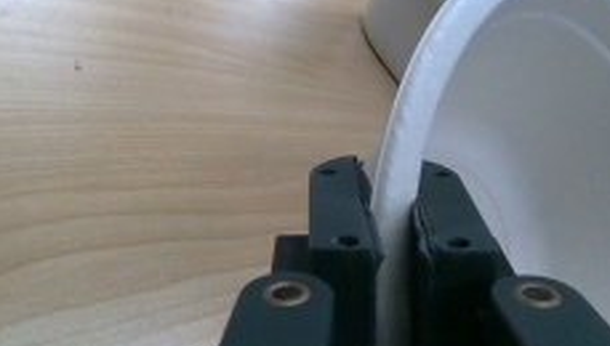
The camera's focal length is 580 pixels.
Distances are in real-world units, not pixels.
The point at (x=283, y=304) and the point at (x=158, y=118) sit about 195 mm from each other.
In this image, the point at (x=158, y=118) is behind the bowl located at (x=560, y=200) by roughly 59 mm.
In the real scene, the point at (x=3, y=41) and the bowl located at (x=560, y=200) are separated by 225 mm, point to point.
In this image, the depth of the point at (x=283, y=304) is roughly 74 mm.
